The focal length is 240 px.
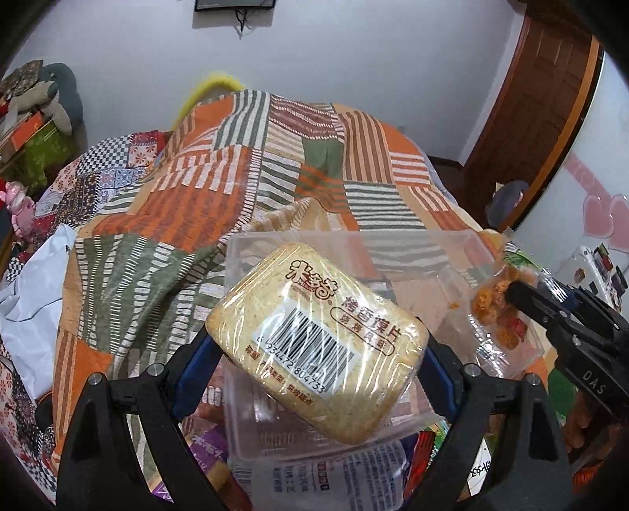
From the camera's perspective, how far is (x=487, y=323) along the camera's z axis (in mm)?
144

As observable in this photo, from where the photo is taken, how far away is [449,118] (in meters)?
1.56

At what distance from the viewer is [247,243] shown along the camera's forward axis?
181mm

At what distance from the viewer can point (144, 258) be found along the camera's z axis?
0.19m

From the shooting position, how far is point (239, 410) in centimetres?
10.8

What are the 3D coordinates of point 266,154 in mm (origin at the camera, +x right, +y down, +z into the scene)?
(-89, -181, 407)

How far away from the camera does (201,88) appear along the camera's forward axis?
97.6 cm

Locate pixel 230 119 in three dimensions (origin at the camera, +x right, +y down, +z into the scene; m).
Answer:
(-0.181, -0.286, 0.435)

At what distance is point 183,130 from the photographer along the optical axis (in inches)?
20.16

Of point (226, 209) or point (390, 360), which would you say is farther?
point (226, 209)

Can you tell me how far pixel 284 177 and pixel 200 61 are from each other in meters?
1.12

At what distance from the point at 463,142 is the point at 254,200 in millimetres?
2286

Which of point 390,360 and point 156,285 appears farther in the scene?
point 156,285

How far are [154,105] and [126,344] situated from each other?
1423 mm

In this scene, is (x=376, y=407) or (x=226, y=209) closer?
(x=376, y=407)

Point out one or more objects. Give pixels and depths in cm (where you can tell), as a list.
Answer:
- wooden door [527,130]
- white bag [32,299]
- patchwork quilt [220,189]: 35.5 cm
- clear plastic bin [354,252]
- wrapped toast-slice pack [315,338]: 8.2 cm

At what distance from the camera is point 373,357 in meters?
0.08

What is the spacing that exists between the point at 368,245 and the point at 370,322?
0.13 m
